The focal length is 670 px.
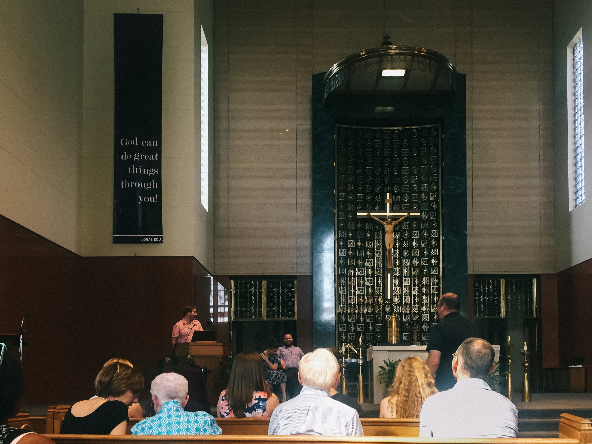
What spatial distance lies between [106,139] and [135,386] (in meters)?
8.36

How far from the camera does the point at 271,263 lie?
48.9 feet

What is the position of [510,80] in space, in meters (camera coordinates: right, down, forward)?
(4.83, -3.20, 15.14)

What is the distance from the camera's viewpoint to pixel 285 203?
15008 millimetres

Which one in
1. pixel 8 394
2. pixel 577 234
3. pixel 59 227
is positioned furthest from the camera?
pixel 577 234

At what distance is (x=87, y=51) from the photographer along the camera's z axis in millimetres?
11789

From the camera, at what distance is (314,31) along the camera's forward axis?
15.2m

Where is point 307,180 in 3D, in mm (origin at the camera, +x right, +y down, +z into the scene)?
(247, -929, 15039)

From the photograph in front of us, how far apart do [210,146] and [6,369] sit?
40.6 feet

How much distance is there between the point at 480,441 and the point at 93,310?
962 centimetres

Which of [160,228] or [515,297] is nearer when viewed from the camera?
[160,228]

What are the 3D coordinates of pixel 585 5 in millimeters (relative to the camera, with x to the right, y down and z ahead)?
(5652, -4235, 13102)

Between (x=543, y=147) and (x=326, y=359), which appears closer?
(x=326, y=359)

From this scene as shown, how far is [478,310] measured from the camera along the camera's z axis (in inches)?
587

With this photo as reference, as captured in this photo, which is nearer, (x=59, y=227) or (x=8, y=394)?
(x=8, y=394)

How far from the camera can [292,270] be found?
14875 mm

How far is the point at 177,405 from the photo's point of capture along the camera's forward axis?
3.68 meters

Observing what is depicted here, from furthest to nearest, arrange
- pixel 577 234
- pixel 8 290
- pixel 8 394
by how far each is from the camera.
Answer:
pixel 577 234 > pixel 8 290 > pixel 8 394

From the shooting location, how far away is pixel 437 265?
47.5 ft

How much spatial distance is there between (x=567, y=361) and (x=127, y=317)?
891 cm

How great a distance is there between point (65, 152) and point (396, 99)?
6.80 metres

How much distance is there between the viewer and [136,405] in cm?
482

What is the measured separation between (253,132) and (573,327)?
315 inches
